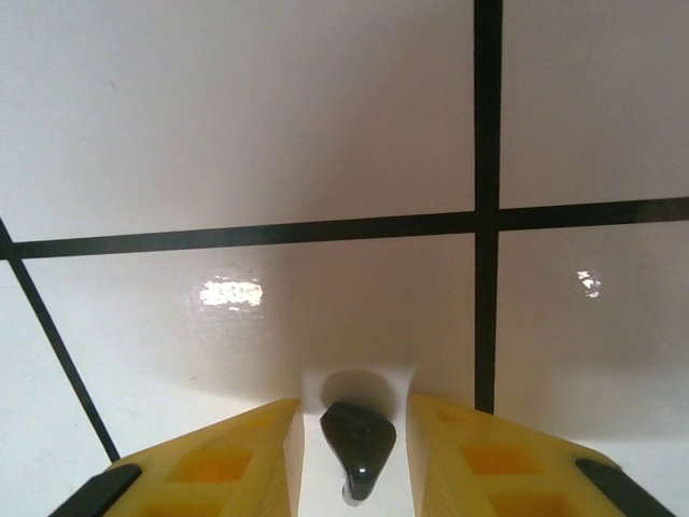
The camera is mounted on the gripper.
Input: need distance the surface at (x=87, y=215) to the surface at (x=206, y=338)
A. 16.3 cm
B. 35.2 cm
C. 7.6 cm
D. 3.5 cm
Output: D. 3.5 cm
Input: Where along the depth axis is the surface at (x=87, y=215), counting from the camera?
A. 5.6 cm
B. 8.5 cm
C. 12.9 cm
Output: B. 8.5 cm
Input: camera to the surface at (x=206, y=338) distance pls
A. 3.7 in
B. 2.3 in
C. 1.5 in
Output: A. 3.7 in
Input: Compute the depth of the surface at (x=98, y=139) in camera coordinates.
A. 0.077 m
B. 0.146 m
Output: A. 0.077 m
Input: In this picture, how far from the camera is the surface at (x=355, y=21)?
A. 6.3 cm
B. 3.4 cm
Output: A. 6.3 cm
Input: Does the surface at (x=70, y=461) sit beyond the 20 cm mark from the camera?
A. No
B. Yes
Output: A. No
